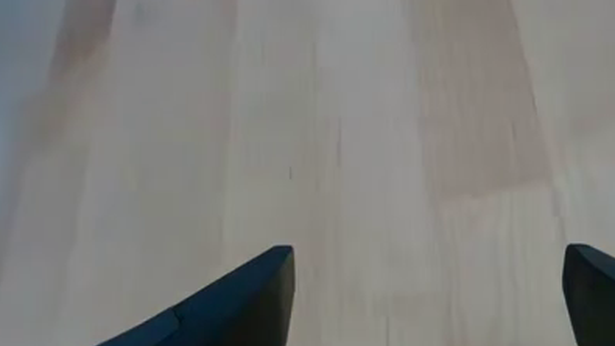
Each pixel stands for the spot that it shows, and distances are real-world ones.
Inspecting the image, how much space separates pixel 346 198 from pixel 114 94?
0.554 feet

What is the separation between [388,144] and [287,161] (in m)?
0.048

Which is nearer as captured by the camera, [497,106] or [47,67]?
[497,106]

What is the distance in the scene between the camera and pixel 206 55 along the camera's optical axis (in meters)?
0.285

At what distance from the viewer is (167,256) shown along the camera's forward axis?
24.3cm

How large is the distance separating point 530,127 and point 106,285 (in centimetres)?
20.6

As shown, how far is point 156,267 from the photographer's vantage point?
0.244 meters

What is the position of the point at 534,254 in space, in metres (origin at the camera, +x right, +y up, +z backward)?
(0.079, -0.029, -0.166)

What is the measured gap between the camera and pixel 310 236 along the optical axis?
21.2 cm

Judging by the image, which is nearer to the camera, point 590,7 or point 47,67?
point 590,7

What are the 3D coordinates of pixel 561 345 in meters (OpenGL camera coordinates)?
(0.082, -0.056, -0.152)

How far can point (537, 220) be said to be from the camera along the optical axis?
170mm

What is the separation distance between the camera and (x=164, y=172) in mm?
265

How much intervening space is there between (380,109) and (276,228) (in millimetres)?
68

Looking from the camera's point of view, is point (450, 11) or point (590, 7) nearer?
point (590, 7)

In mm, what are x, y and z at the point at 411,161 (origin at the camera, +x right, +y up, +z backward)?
(43, 5, -202)

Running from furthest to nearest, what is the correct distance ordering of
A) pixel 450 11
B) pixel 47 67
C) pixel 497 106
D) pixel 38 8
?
1. pixel 38 8
2. pixel 47 67
3. pixel 450 11
4. pixel 497 106

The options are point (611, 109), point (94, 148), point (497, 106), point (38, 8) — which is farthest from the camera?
point (38, 8)

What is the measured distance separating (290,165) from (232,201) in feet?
0.105

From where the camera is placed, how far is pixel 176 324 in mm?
73

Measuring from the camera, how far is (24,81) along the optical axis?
0.356 meters

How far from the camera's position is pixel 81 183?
0.291 m

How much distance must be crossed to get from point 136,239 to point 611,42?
0.228 meters
